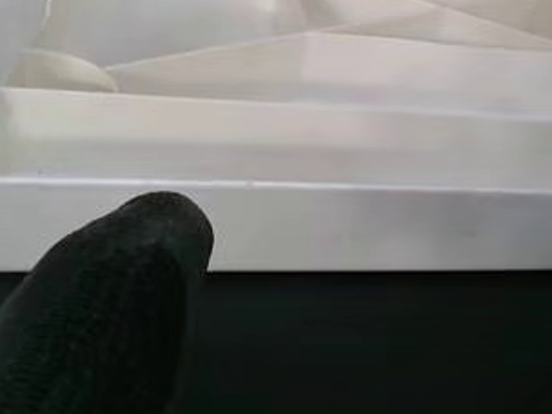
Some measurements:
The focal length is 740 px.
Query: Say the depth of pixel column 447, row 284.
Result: 24.7 cm
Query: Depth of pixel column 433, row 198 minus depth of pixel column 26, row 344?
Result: 16.0 cm
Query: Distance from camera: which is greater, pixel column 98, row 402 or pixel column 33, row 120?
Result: pixel column 33, row 120
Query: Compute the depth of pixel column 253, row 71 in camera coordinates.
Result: 31.5 cm
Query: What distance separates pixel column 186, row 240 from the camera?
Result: 9.5 cm
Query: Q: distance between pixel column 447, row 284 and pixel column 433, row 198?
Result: 3.5 cm
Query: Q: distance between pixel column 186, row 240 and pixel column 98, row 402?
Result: 2.8 cm
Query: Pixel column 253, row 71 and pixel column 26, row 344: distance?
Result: 25.6 cm
